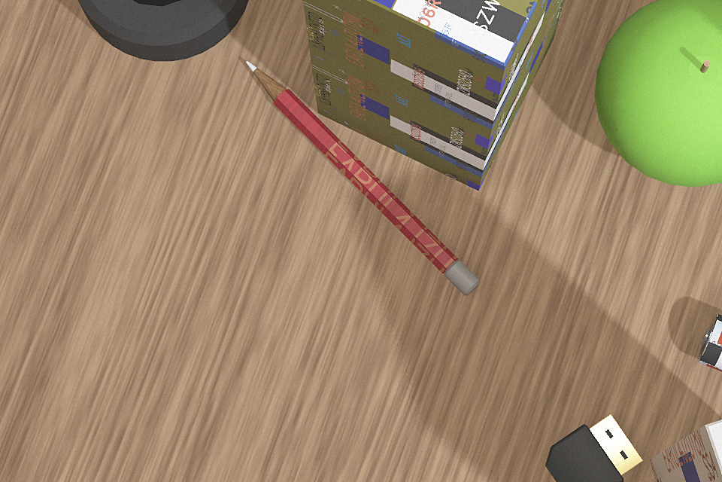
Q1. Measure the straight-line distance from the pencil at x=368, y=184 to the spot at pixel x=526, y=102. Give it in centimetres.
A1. 7.4

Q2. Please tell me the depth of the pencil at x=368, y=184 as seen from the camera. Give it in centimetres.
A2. 96.4

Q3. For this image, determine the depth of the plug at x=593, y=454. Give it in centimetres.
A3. 94.4

